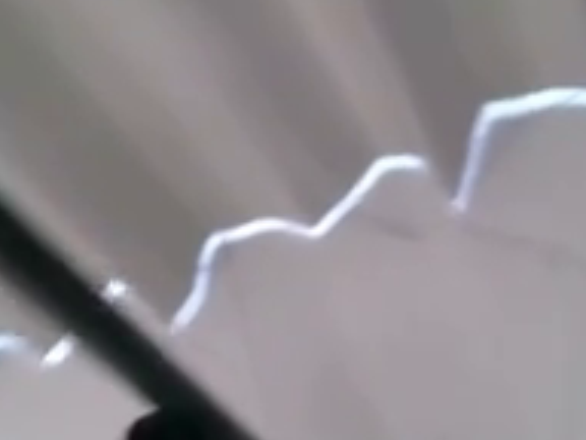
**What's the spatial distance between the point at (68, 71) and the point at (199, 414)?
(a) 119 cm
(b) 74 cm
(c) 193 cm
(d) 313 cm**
(b) 74 cm

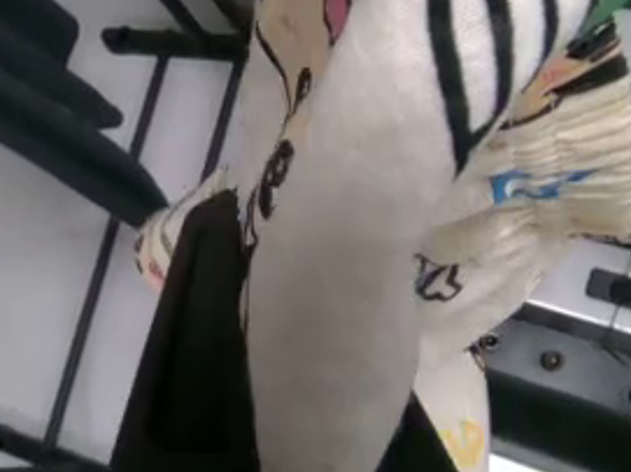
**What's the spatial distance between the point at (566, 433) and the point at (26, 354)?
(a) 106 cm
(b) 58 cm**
(a) 106 cm

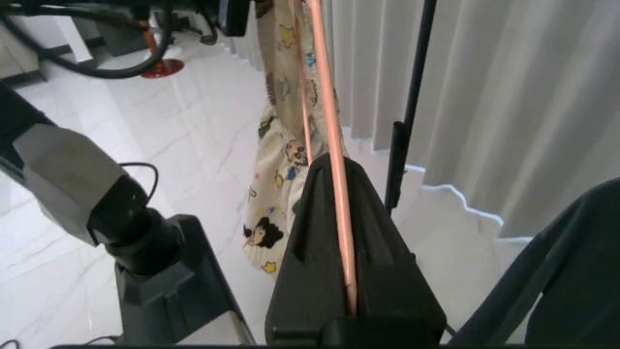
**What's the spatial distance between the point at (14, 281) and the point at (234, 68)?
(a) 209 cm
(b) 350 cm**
(a) 209 cm

